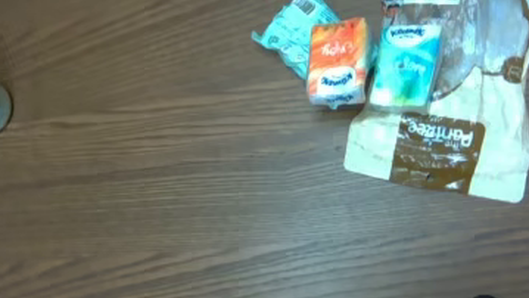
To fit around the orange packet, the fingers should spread 5.0 cm.
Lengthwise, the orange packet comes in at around 7.5 cm.
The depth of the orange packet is 41.0 cm.
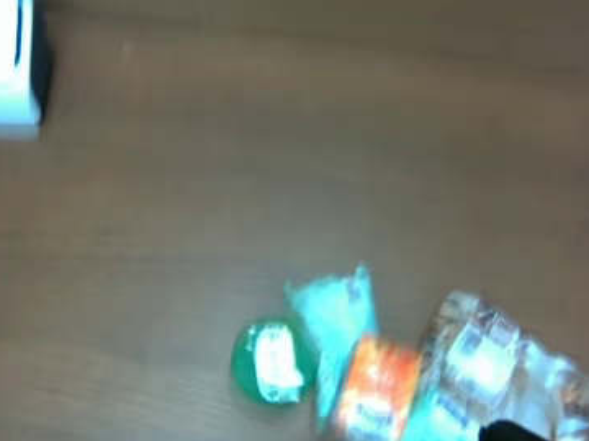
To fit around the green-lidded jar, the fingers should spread 6.4 cm.
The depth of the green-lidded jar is 40.5 cm.
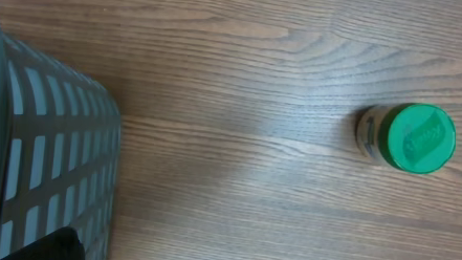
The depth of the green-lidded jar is 30.8 cm.
